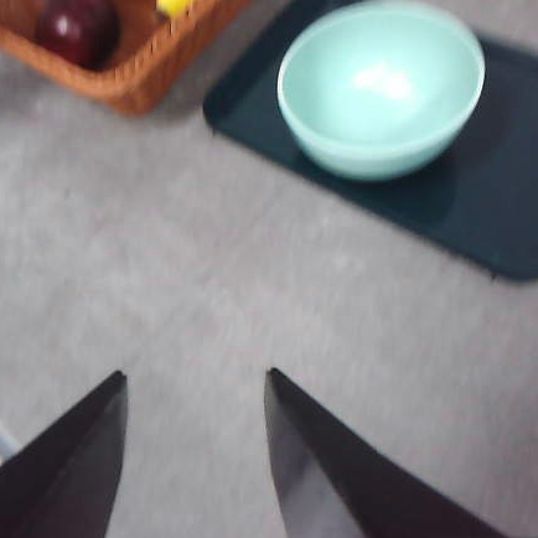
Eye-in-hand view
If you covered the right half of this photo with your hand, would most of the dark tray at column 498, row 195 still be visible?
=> no
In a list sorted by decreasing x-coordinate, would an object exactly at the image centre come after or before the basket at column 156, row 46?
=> before
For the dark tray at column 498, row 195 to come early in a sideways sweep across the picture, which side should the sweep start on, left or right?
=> right
